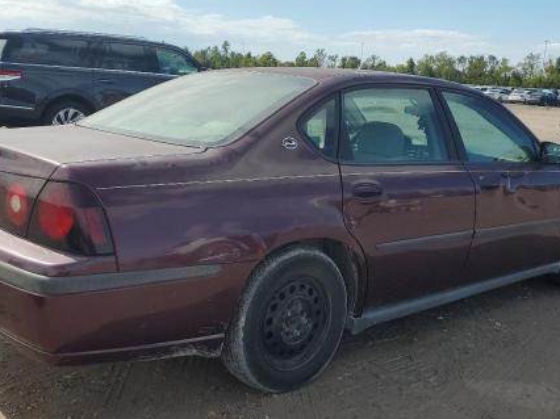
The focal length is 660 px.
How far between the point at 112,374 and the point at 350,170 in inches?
63.6

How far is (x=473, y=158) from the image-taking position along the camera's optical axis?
411cm

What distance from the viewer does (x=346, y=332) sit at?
395 centimetres

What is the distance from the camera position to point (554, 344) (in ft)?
13.6

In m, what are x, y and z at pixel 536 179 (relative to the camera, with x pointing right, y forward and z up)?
(1.75, 4.54, 0.21)

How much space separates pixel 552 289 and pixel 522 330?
3.44 ft

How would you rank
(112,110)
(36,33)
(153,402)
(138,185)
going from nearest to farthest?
(138,185)
(153,402)
(112,110)
(36,33)

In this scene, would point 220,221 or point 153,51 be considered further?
point 153,51

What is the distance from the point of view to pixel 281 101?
335 centimetres

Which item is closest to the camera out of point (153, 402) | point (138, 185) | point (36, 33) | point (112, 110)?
point (138, 185)

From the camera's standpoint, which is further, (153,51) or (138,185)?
(153,51)

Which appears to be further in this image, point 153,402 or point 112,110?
point 112,110

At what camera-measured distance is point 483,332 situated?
424cm

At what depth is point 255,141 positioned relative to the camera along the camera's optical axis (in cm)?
309

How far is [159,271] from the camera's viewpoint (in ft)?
8.77

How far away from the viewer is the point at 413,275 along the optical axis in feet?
12.2

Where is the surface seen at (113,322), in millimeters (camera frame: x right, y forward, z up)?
(-662, 2623, -450)

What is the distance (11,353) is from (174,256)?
142 cm

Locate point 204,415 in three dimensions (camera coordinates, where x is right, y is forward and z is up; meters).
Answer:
(-0.35, 3.06, -0.96)

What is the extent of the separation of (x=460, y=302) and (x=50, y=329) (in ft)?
10.2

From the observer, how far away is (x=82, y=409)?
3.05 m

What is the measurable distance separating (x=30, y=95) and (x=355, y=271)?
7.82 meters

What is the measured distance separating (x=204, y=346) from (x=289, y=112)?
1.21 m
